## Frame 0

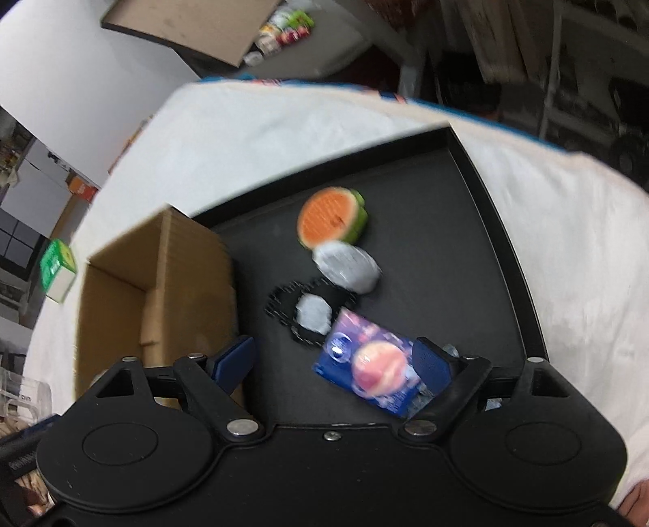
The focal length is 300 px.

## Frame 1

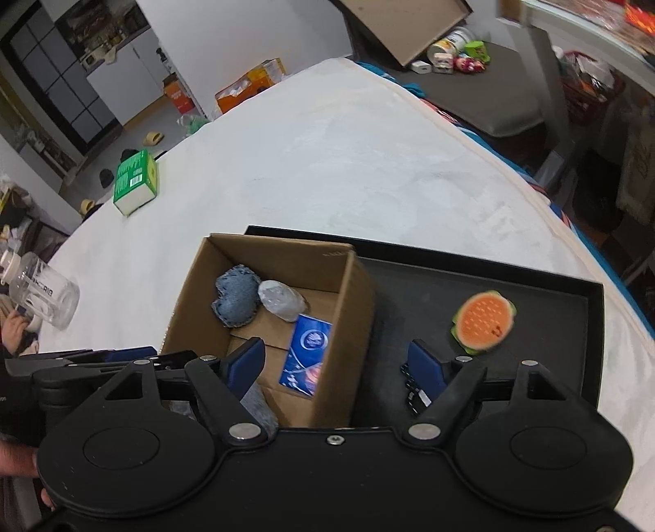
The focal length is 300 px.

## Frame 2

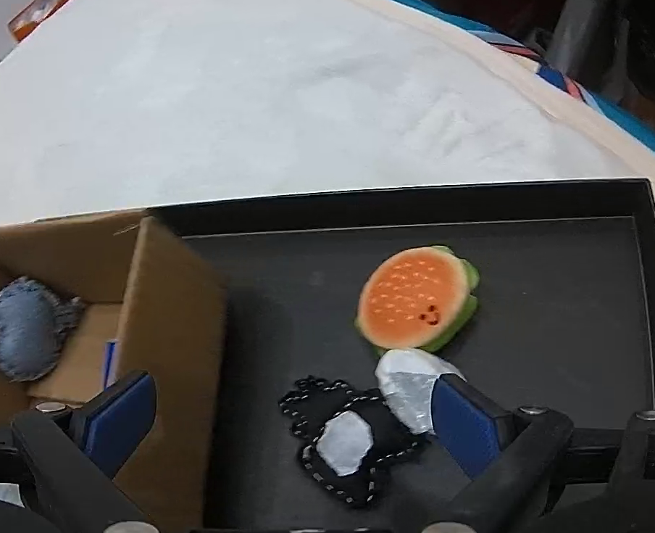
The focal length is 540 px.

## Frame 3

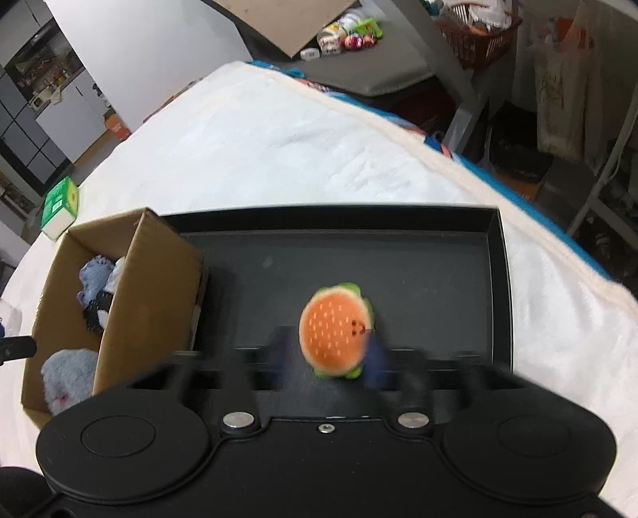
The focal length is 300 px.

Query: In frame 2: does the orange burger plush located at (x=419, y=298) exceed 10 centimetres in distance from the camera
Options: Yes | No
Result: Yes
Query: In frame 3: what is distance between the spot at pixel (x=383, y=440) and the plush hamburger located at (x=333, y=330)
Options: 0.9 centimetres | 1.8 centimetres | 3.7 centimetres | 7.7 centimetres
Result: 7.7 centimetres
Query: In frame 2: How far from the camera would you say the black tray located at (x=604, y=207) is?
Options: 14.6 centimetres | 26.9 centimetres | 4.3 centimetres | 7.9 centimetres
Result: 26.9 centimetres
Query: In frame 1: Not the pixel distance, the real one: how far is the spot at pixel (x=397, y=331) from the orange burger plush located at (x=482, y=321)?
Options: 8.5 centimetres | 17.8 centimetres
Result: 8.5 centimetres
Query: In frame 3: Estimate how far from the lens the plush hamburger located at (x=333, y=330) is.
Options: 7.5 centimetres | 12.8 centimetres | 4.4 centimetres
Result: 12.8 centimetres
